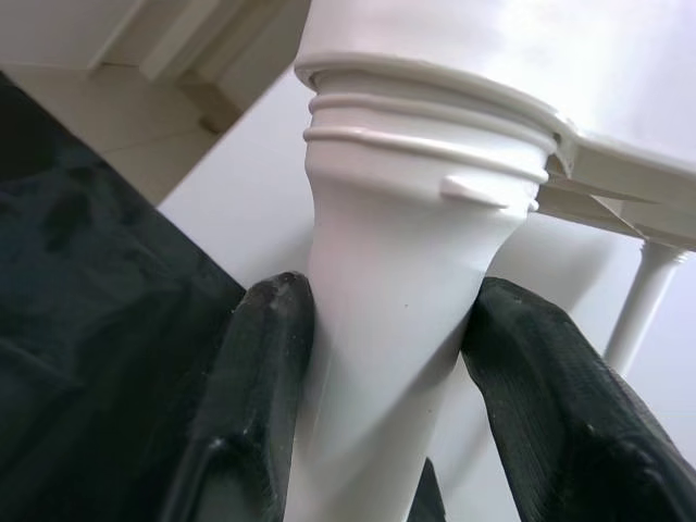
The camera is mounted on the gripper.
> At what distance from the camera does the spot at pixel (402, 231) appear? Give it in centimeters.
7.0
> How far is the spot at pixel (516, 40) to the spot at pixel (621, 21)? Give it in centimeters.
2.3
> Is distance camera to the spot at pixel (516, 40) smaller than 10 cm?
yep
